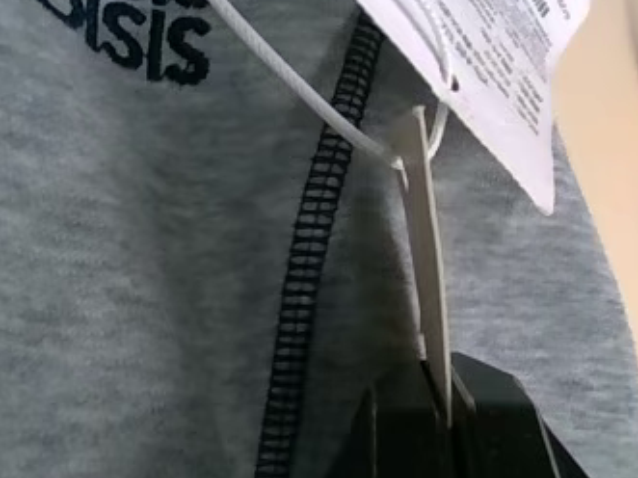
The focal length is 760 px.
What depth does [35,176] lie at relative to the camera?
9.1 cm

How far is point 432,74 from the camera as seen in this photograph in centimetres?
11.2

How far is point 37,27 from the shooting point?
0.105 metres

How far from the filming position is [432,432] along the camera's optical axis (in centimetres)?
7.1

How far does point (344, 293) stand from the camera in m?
0.111

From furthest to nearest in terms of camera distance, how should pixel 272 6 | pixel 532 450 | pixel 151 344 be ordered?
pixel 272 6, pixel 151 344, pixel 532 450

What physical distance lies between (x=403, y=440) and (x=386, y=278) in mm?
44

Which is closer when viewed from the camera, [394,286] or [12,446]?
[12,446]

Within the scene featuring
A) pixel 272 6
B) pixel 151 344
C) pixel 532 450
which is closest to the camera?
pixel 532 450

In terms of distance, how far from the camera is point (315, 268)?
11.2cm

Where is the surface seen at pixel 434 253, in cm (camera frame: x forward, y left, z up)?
(9.5, -1.4, -0.2)

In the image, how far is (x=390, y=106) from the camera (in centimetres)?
12.7

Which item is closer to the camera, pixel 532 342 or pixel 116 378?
pixel 116 378

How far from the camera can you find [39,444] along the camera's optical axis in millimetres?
77

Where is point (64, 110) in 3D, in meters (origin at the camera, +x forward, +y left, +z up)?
(0.103, 0.033, 0.017)

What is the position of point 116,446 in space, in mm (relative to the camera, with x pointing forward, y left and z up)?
(83, 22, -23)

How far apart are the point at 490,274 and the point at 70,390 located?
0.234ft

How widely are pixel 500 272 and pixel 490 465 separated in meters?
0.064

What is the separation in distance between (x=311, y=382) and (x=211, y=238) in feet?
0.090

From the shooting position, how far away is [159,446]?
3.41 inches

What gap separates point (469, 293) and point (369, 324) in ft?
0.079

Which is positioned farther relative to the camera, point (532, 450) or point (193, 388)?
point (193, 388)

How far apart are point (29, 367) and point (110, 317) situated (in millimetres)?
15
